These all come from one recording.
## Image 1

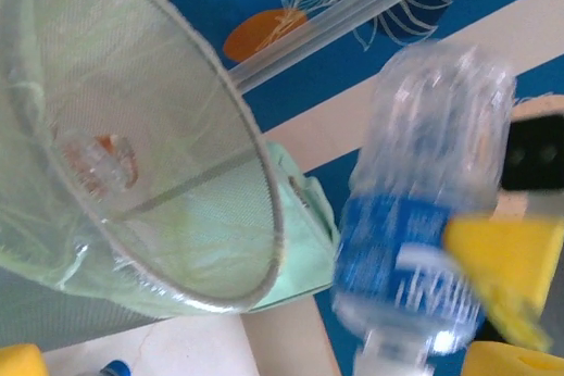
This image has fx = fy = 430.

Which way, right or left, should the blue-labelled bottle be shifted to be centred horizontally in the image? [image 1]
left

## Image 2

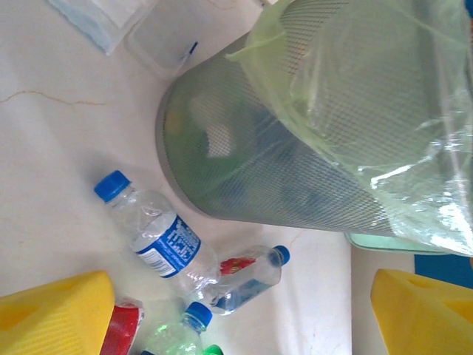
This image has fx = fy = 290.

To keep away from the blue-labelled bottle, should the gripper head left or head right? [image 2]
right

